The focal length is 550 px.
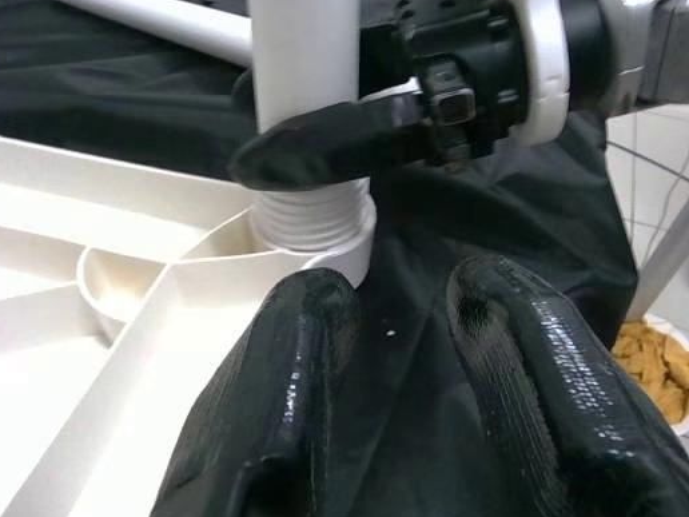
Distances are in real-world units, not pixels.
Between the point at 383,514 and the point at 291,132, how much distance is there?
13.4cm

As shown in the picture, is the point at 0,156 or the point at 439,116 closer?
the point at 439,116

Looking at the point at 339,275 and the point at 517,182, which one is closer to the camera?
the point at 339,275

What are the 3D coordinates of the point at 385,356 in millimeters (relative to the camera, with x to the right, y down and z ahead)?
(18, 42, 235)

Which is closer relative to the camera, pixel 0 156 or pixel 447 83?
pixel 447 83

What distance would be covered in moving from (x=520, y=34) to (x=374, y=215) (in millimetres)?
99

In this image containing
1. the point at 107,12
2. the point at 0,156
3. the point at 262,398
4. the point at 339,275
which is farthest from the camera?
the point at 107,12

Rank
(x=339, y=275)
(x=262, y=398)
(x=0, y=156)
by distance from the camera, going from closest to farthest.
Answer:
(x=262, y=398) → (x=339, y=275) → (x=0, y=156)

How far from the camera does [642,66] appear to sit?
184 mm

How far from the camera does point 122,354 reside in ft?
0.617

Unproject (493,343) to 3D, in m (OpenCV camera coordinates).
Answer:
(0.021, 0.012, 0.078)

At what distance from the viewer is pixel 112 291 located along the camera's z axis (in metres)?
0.234

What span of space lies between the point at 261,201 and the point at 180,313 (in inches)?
2.15

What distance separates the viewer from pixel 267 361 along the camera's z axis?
0.220 feet

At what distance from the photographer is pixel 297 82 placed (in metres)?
0.193

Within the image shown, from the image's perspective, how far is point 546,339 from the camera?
0.067m

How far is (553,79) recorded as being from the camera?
0.177 m

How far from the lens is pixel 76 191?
269mm

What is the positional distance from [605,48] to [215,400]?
0.593ft

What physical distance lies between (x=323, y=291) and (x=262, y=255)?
14.5cm

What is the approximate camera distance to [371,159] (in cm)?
19.0

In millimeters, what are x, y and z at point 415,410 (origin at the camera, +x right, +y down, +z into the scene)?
(28, 59, 214)

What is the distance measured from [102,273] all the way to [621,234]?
26.8cm
